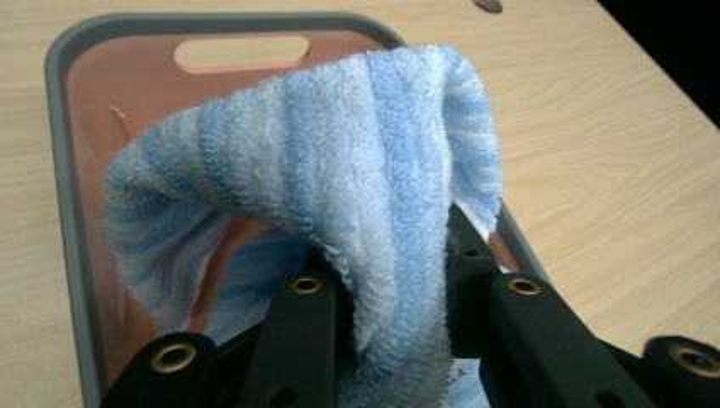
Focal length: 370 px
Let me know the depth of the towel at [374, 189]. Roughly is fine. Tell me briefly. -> Depth: 8 cm.
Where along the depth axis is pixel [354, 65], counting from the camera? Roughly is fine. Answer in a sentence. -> Pixel [354, 65] sits about 8 cm away.
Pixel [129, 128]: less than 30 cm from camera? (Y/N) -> Y
